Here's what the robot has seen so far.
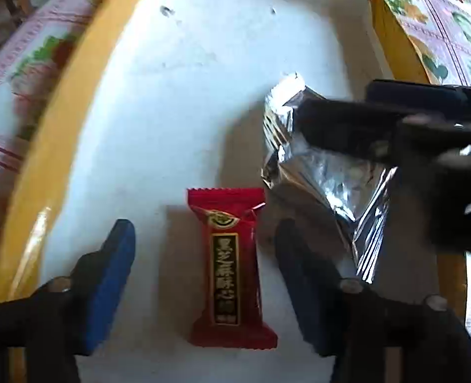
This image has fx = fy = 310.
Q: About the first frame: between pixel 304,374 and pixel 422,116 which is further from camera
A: pixel 304,374
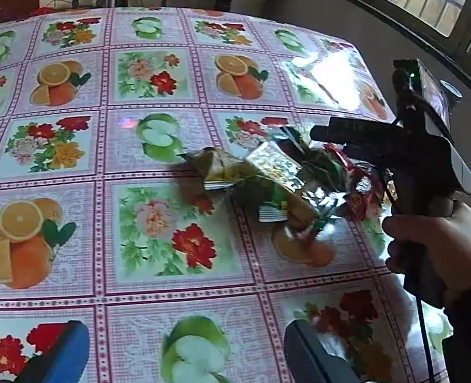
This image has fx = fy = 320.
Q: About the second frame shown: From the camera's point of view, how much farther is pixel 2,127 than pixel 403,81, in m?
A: roughly 0.044 meters
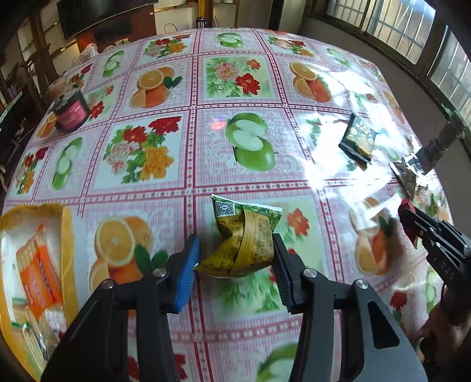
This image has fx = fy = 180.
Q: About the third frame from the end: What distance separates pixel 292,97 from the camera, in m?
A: roughly 0.163 meters
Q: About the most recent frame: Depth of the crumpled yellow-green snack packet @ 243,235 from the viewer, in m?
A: roughly 0.098 meters
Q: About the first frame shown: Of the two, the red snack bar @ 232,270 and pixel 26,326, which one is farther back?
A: the red snack bar @ 232,270
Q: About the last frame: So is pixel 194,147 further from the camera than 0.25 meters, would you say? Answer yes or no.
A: no
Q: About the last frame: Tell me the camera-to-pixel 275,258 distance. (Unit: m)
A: roughly 0.097 meters
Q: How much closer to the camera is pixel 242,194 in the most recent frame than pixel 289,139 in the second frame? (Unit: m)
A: 0.222 meters
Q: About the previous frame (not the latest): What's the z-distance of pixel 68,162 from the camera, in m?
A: roughly 0.278 meters
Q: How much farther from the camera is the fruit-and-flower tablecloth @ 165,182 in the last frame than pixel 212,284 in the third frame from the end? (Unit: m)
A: 0.044 meters
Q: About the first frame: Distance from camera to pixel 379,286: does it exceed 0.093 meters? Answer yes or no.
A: yes
